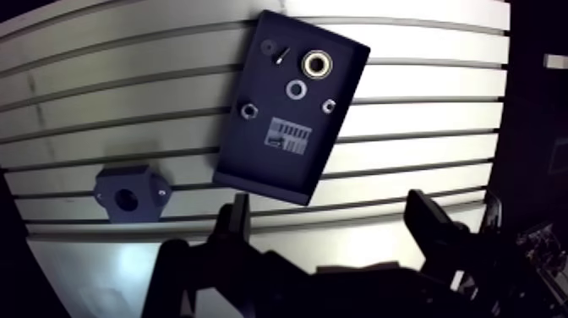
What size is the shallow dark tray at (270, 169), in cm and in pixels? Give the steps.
Physical span ~ 20.7 cm
Opposite edges: (261, 193), (316, 27)
Span in the image = sqrt((316 - 261)**2 + (193 - 27)**2) = 175 px
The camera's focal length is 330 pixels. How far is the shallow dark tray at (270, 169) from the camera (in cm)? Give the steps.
Distance from the camera = focal length * physical span / span in the image = 330 * 20.7 / 175 = 39.0 cm
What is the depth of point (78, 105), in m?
0.367
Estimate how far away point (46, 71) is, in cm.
34.3
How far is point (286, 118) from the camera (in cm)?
38.5
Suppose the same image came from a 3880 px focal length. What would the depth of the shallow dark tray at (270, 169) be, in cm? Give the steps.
Distance from the camera = focal length * physical span / span in the image = 3880 * 20.7 / 175 = 458.9 cm
